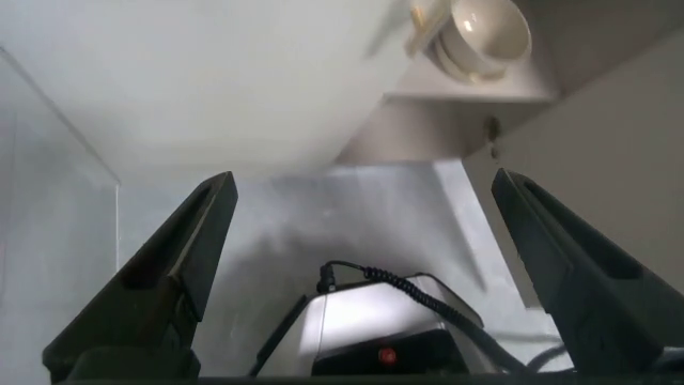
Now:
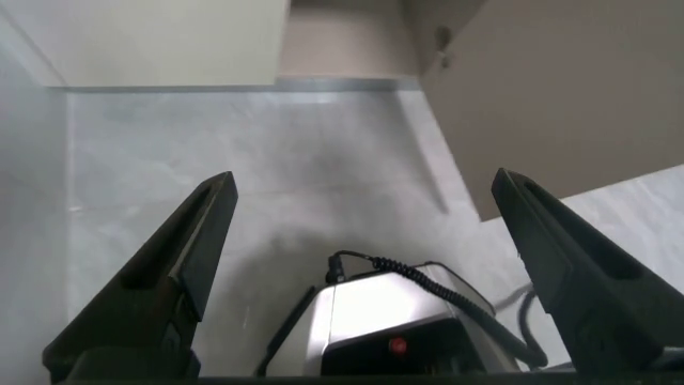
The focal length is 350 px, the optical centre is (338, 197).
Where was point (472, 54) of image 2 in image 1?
[529, 151]
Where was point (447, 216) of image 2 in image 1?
[486, 292]
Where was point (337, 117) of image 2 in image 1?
[377, 193]
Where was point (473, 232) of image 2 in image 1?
[511, 306]
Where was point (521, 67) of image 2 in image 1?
[586, 179]
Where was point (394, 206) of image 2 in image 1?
hidden
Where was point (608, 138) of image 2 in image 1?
out of view
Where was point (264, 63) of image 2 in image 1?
[320, 162]
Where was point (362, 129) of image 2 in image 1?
[402, 205]
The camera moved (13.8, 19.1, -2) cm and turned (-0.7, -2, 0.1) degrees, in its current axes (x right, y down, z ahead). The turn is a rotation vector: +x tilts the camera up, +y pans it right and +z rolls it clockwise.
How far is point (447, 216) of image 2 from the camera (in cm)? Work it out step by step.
In image 1: (486, 292)
Lens distortion: small
Corrected for the turn = (486, 292) rotated by (0.7, 2, -0.1) degrees = (500, 289)
Shift in y = 289 - 216 = 73 px
Pixels from centre = 289 - 197 = 92 px
Depth = (focal length · move down - pixels from centre · move ahead) / shift = (350 · 19.1 - 92 · (-2)) / 73 = (6685 - (-184)) / 73 = 6869 / 73 = 94.1 cm
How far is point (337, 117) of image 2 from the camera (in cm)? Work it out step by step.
In image 1: (377, 193)
Lens distortion: small
Corrected for the turn = (377, 193) rotated by (0.7, 2, -0.1) degrees = (389, 189)
Shift in y = 189 - 117 = 72 px
Pixels from centre = 189 - 197 = -8 px
Depth = (focal length · move down - pixels from centre · move ahead) / shift = (350 · 19.1 - (-8) · (-2)) / 72 = (6685 - 16) / 72 = 6669 / 72 = 92.6 cm
